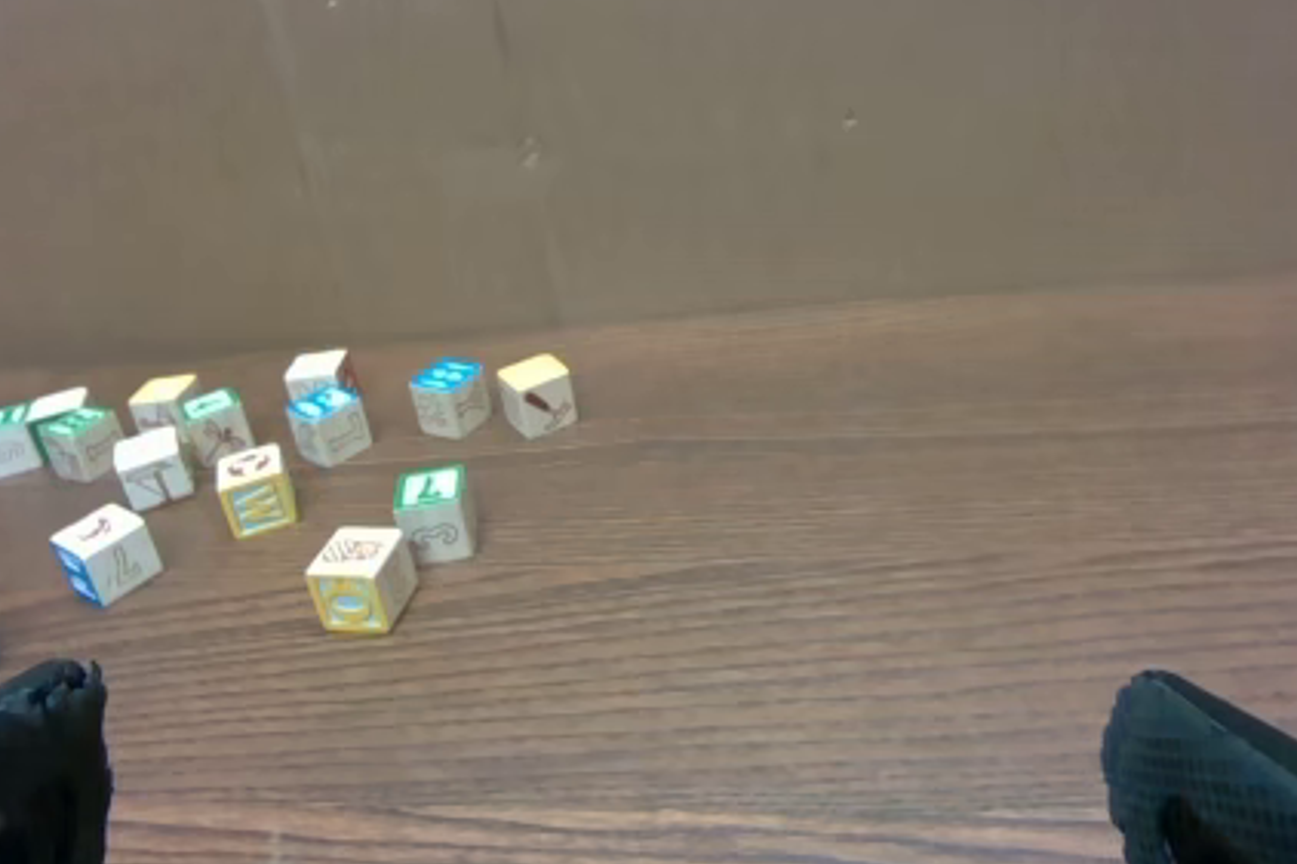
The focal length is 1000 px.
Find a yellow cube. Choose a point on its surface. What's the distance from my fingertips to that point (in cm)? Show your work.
Where the fingertips would meet: at (628, 718), depth ≈ 9.5 cm
Yellow cube: at (253, 481), depth ≈ 47.0 cm
Forward = object depth - fingertip depth = 47.0 - 9.5 = 37.5 cm
Right of the fingertips ≈ -17.8 cm
Down from the fingertips ≈ 2.6 cm
Total distance = √(forward² + right² + down²) = √(37.5² + (-17.8)² + 2.6²) = 41.6 cm
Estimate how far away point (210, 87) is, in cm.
62.4
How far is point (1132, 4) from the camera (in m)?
0.529
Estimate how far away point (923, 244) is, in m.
0.602
